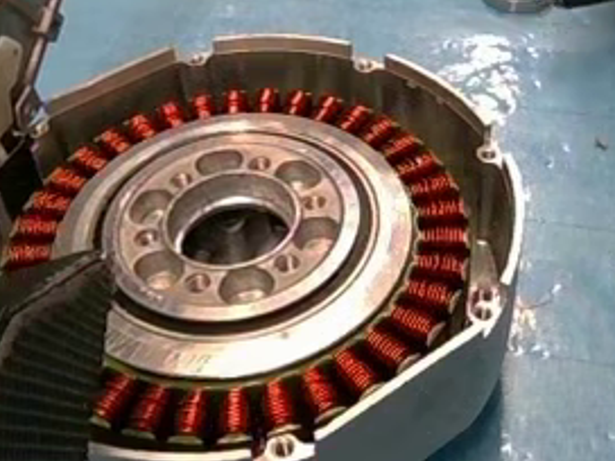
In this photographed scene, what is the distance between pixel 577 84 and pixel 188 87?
0.096 metres

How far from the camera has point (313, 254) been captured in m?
0.144

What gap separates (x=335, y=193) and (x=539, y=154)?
0.067 meters

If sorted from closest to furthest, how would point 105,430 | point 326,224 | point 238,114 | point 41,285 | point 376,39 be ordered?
point 41,285
point 105,430
point 326,224
point 238,114
point 376,39

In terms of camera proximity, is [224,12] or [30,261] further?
[224,12]

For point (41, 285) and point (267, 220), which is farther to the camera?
point (267, 220)

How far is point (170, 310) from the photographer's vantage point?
5.27 inches

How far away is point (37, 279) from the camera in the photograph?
90 mm

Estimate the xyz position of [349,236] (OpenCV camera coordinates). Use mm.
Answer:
(7, 1, 142)

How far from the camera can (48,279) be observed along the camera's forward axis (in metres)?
0.091

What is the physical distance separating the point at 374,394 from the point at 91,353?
37mm

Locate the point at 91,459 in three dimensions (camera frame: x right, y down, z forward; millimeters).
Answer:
(-27, 29, 116)

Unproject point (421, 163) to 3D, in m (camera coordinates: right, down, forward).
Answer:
(0.020, -0.012, 0.156)

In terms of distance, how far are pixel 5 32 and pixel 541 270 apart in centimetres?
10.9

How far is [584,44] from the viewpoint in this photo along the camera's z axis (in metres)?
0.223

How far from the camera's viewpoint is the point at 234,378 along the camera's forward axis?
0.419 ft

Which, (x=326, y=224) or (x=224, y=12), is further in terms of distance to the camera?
(x=224, y=12)

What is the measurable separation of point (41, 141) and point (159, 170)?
0.025m

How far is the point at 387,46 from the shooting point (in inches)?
8.95

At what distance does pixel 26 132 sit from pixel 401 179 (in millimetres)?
69

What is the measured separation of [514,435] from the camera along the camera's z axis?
0.495 feet

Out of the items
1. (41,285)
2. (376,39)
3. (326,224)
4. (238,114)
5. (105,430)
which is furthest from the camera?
(376,39)

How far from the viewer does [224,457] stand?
4.39 inches
